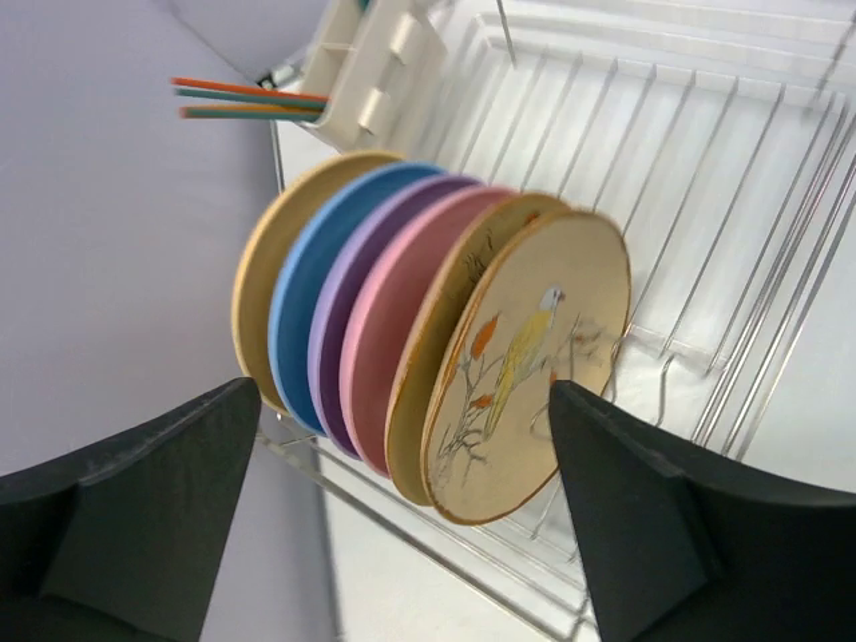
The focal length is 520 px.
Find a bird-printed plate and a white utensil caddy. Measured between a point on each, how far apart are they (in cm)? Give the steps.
Bird-printed plate: at (530, 363), depth ~ 31.7 cm
White utensil caddy: at (381, 67), depth ~ 38.4 cm
Offset across the image ~ 23.4 cm
Depth offset = 38.4 - 31.7 = 6.7 cm
Distance = sqrt(offset across the image**2 + depth offset**2) = sqrt(23.4**2 + 6.7**2) = 24.3 cm
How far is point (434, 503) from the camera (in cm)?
27.0
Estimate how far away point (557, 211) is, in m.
0.261
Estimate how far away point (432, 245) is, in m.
0.261
